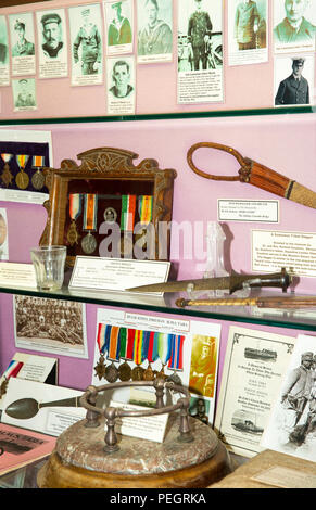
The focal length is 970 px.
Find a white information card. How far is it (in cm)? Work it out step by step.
Location: (116, 273)
Edge pixels: (72, 275), (168, 271)
Apparent size = √((168 - 72)² + (275 - 271)²) = 96 px
Actual size ≈ 20.2 cm
Distance = focal length · actual size / apparent size = 970 · 20.2 / 96 = 204.1 cm
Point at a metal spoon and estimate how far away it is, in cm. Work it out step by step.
Location: (35, 406)
Edge pixels: (5, 411), (78, 400)
Apparent size = √((78 - 5)² + (411 - 400)²) = 74 px
Actual size ≈ 16.7 cm
Distance = focal length · actual size / apparent size = 970 · 16.7 / 74 = 218.9 cm
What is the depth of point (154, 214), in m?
2.06
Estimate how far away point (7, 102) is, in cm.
230.0
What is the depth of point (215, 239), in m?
2.00
